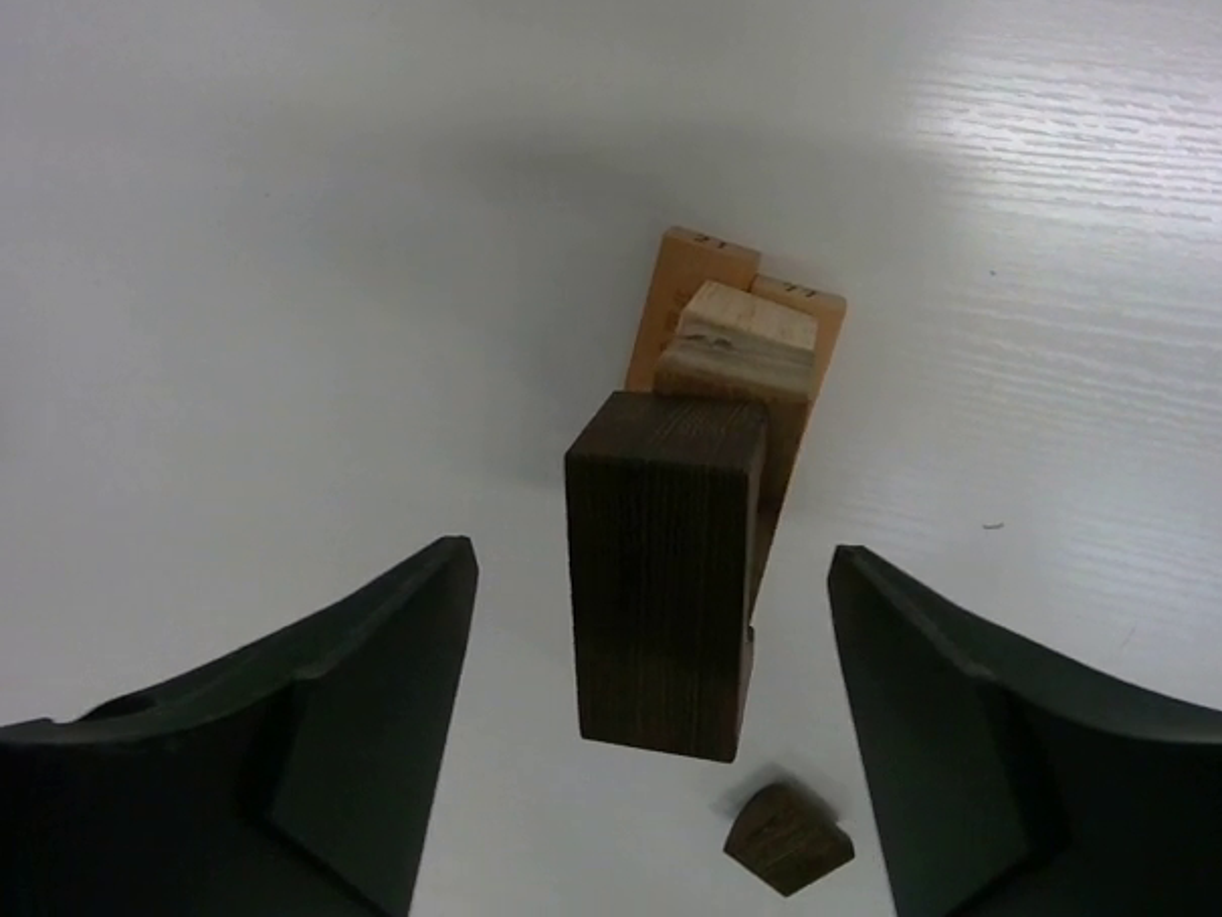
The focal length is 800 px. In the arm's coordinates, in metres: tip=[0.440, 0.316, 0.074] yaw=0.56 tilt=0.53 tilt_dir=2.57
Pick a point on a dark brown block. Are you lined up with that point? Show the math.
Dark brown block: at (665, 564)
Where the gripper would land: (646, 557)
Offset right in the image ~ 0.008 m
Offset up in the image ~ 0.009 m
Image right, in the arm's axes = (cos(yaw), sin(yaw)) = (cos(0.56), sin(0.56)) = (0.847, 0.531)
Image up, in the arm's axes = (-sin(yaw), cos(yaw)) = (-0.531, 0.847)
Move = offset right * image right + offset up * image up = 0.008 * (0.847, 0.531) + 0.009 * (-0.531, 0.847) = (0.002, 0.012) m
Target = tip + move = (0.440, 0.316) + (0.002, 0.012) = (0.442, 0.328) m
Length of the move = sqrt(0.002**2 + 0.012**2) = 0.012 m
Lined up (within 0.02 m)? 0.012 < 0.02, so yes
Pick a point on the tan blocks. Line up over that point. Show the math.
Tan blocks: at (738, 342)
Where the gripper would land: (646, 557)
Offset right in the image ~ 0.012 m
Offset up in the image ~ 0.034 m
Image right, in the arm's axes = (cos(yaw), sin(yaw)) = (cos(0.56), sin(0.56)) = (0.847, 0.531)
Image up, in the arm's axes = (-sin(yaw), cos(yaw)) = (-0.531, 0.847)
Move = offset right * image right + offset up * image up = 0.012 * (0.847, 0.531) + 0.034 * (-0.531, 0.847) = (-0.008, 0.035) m
Target = tip + move = (0.440, 0.316) + (-0.008, 0.035) = (0.432, 0.351) m
Length of the move = sqrt((-0.008)**2 + 0.035**2) = 0.036 m
Lined up before moving (within 0.02 m)? 0.036 >= 0.02, so no
